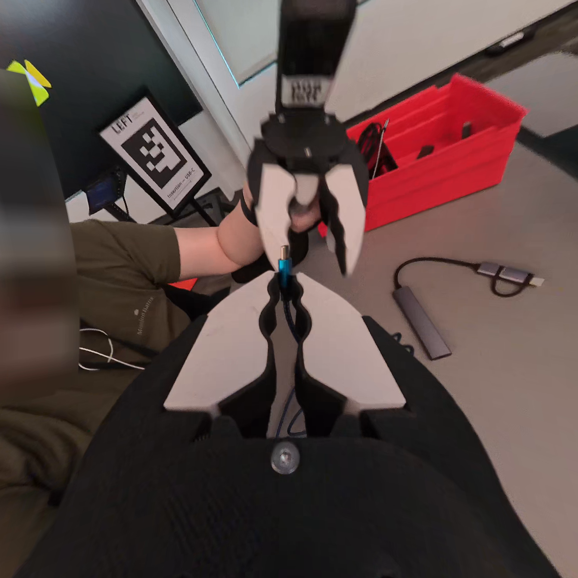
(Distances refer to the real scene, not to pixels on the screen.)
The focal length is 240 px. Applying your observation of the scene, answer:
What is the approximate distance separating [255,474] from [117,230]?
49.4 cm

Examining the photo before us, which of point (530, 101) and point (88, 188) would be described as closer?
point (530, 101)

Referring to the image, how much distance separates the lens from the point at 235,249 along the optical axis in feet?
1.56

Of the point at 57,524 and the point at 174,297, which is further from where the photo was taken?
the point at 174,297

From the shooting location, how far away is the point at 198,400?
0.07 metres

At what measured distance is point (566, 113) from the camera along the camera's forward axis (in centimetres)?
39.7

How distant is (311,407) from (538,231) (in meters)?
0.40

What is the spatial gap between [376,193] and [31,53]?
63.47 inches

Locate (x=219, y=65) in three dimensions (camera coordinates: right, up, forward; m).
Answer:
(-0.623, 2.005, 2.178)

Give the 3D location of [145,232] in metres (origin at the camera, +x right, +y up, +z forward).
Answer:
(-0.261, 0.103, 0.443)

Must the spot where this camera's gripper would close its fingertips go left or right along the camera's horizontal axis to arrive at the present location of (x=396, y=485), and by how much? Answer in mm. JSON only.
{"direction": "right", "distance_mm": 22}

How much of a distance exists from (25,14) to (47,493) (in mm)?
1642

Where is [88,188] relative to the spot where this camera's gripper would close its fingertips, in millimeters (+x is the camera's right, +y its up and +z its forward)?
(-1251, 622, 1368)

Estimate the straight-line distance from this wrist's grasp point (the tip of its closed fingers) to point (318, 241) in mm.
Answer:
365

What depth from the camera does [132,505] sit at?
4.4 centimetres

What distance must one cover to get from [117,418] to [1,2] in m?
1.75

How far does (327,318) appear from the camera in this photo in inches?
3.72

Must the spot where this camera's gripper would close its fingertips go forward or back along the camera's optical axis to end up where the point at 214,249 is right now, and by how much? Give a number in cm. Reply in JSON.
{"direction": "forward", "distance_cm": 34.4}

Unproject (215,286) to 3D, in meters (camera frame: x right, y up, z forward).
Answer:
(-0.570, 0.022, 1.895)

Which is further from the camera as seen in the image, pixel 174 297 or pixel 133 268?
pixel 174 297

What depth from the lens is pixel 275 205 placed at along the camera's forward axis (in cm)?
18.6

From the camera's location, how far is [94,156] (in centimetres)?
132.0

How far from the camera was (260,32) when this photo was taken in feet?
6.76

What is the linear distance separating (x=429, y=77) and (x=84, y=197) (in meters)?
3.61

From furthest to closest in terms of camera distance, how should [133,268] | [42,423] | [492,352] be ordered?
[133,268] > [42,423] > [492,352]

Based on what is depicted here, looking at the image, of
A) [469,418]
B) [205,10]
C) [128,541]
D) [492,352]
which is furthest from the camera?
[205,10]

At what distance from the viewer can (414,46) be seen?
2.07 metres
